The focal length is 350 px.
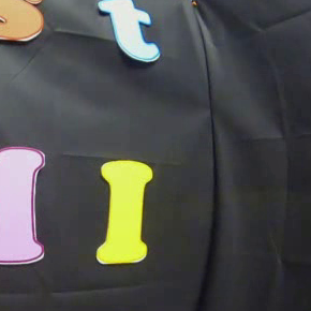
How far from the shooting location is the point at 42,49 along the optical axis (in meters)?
0.933

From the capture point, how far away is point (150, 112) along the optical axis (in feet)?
3.527

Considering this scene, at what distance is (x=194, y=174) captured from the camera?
3.654 ft

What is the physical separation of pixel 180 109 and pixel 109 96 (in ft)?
0.848

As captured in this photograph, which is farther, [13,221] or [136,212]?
[136,212]

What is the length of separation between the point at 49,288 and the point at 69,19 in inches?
35.12

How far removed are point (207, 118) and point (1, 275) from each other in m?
0.864

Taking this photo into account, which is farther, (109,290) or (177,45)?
(177,45)

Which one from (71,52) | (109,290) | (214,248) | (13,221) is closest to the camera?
(13,221)

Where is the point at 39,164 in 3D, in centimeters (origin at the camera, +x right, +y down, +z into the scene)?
(-28.3, 2.5, 82.2)

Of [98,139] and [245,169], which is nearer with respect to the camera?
[98,139]

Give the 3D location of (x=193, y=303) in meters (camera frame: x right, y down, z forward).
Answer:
(0.167, 0.510, 1.043)

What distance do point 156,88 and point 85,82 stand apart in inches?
9.92

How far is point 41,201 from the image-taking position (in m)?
0.807

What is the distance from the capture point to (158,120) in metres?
1.082

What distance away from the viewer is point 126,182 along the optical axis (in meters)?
0.959

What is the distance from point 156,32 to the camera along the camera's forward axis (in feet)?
3.960

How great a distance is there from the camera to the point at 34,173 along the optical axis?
81.1 centimetres

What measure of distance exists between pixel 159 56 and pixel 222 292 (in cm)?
87.7

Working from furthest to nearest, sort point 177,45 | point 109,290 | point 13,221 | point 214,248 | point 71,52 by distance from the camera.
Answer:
point 177,45
point 214,248
point 71,52
point 109,290
point 13,221

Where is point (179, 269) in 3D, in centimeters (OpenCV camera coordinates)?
(9.6, 37.3, 101.8)

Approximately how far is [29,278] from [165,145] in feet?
1.911

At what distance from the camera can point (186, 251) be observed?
3.416 ft
